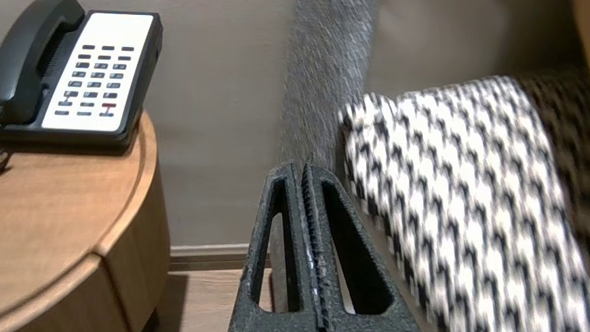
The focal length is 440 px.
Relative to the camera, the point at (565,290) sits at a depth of 11.2 in.
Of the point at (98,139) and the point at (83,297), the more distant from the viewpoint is the point at (98,139).
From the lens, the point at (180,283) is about 40.8 in away.
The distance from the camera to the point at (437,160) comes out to 13.8 in.
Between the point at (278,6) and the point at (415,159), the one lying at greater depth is the point at (278,6).
